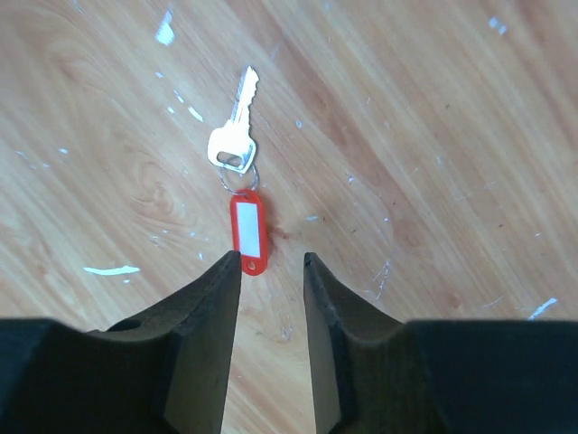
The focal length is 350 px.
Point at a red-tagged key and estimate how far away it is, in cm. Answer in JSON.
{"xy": [247, 210], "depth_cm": 18.9}
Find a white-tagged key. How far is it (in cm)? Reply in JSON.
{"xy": [229, 140], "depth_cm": 18.6}
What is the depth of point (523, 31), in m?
0.164
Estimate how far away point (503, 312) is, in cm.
20.1
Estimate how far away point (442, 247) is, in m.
0.193
